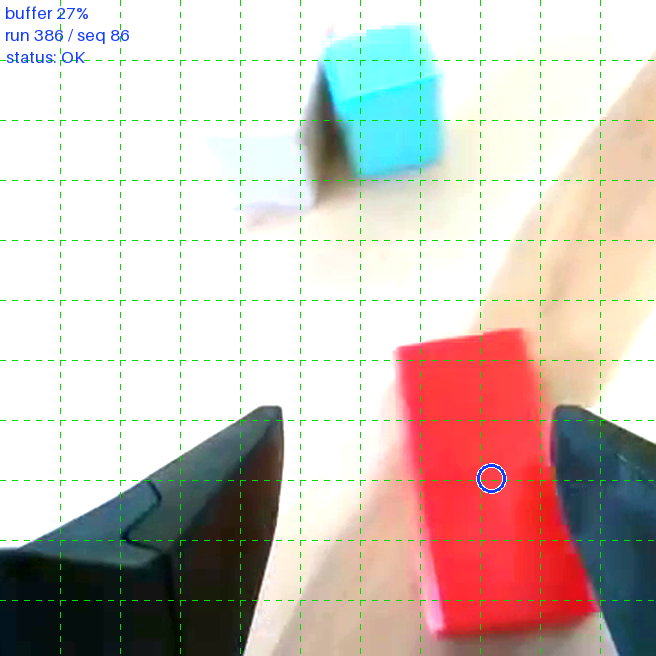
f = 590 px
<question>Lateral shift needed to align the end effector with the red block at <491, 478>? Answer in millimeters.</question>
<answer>14 mm right</answer>
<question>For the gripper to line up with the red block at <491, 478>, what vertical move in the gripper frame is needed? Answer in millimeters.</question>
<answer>13 mm down</answer>
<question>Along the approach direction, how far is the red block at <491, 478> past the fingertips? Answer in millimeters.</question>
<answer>approximately 6 mm</answer>
